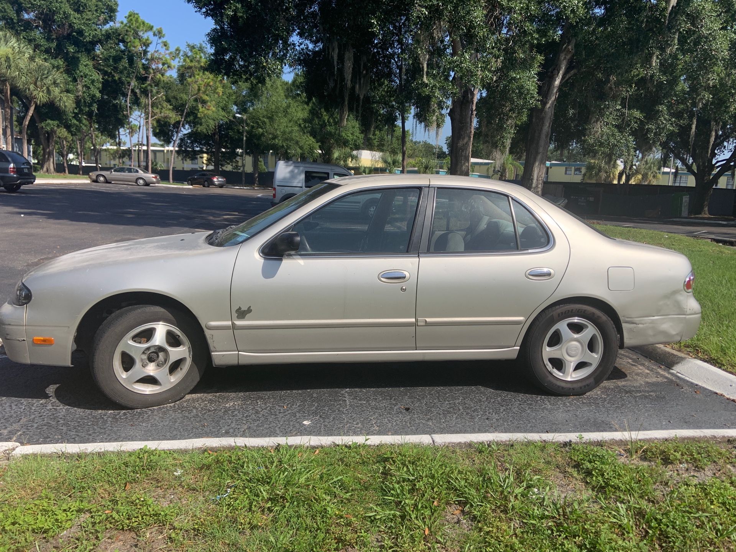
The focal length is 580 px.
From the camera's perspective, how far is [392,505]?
8.80 feet

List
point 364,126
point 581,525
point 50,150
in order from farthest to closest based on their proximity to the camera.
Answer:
point 50,150
point 364,126
point 581,525

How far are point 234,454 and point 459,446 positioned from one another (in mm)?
1255

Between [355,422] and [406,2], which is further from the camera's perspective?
[406,2]

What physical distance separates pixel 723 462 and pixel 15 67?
4489 centimetres

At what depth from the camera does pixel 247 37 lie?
13.8 m

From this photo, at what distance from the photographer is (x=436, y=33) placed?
12.1 metres

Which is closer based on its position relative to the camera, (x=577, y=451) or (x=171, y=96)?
(x=577, y=451)

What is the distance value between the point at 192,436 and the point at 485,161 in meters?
35.3

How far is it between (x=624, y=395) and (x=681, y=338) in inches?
24.6

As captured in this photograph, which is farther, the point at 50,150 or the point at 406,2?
the point at 50,150

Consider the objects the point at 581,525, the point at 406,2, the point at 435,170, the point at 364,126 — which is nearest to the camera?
the point at 581,525

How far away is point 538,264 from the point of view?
416 centimetres

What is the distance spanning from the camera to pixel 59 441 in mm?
3436

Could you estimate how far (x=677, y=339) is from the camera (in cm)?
441

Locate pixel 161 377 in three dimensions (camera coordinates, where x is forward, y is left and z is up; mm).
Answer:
(3918, 1392, -685)

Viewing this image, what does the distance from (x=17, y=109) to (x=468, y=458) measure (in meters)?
57.3

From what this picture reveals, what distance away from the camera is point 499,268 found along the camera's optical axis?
4.12m

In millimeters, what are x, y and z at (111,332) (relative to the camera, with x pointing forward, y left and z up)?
(3789, 1677, -372)

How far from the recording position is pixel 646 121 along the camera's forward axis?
21203mm

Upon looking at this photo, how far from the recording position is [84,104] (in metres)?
46.6

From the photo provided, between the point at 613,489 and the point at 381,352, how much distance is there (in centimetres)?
178

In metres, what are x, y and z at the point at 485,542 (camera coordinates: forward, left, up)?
(2.46, -0.50, -1.13)
